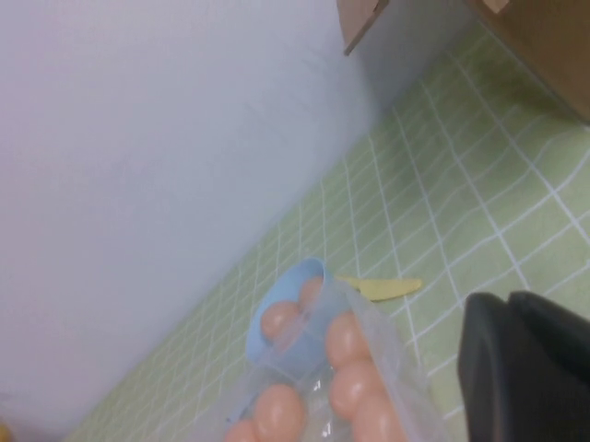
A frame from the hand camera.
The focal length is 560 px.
the surface at (438,369) observed depth: 369 mm
the surface at (259,219) vs the surface at (230,407) farther: The surface at (259,219)
the surface at (259,219) ↔ the surface at (165,174) distance: 148 mm
the surface at (150,26) observed depth: 646 mm
the surface at (367,369) observed depth: 367 mm
deeper of the surface at (165,174) and the surface at (263,326): The surface at (165,174)
estimated 3D distance, the surface at (263,326) to the surface at (230,407): 79 mm
